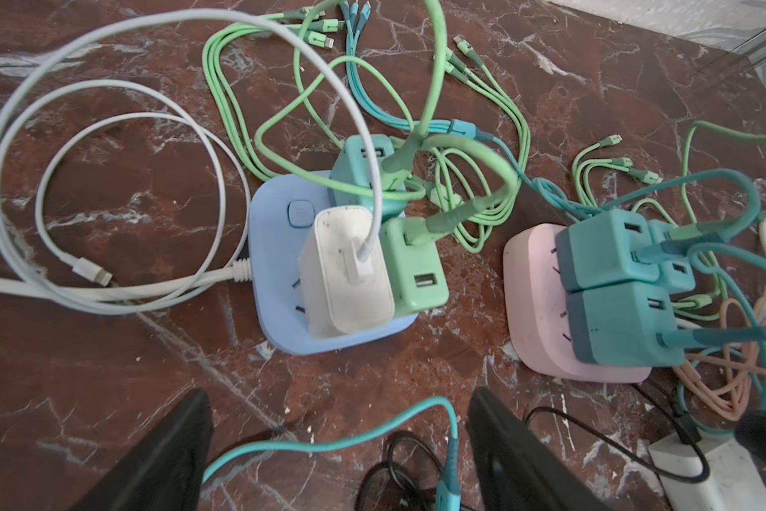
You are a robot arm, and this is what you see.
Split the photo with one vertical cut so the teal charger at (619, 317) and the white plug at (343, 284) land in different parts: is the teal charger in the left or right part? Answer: Right
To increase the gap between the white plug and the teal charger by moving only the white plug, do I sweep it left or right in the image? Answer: Left
